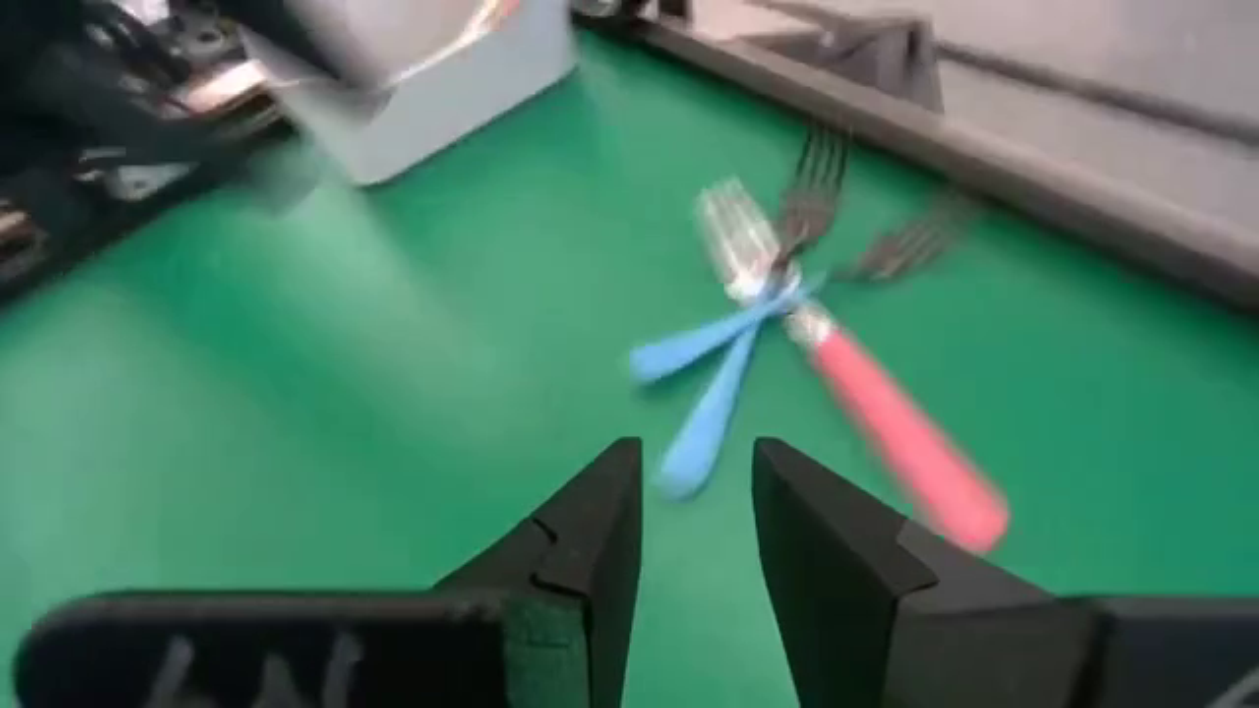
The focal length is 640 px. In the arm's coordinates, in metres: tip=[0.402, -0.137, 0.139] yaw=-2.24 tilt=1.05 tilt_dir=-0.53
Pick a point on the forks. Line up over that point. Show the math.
Forks: at (787, 317)
Where the gripper would land: (765, 662)
Gap right in the picture: about 0.028 m
Gap up in the picture: about 0.144 m
Picture right, in the arm's axes = (cos(yaw), sin(yaw)) = (cos(-2.24), sin(-2.24)) = (-0.620, -0.784)
Picture up, in the arm's axes = (-sin(yaw), cos(yaw)) = (0.784, -0.620)
Move = gap right * picture right + gap up * picture up = 0.028 * (-0.620, -0.784) + 0.144 * (0.784, -0.620) = (0.096, -0.111) m
Goal = tip + move = (0.402, -0.137) + (0.096, -0.111) = (0.498, -0.248) m
Distance to move = sqrt(0.096^2 + (-0.111)^2) = 0.147 m
Lined up before the move (within 0.02 m)? 0.147 >= 0.02, so no
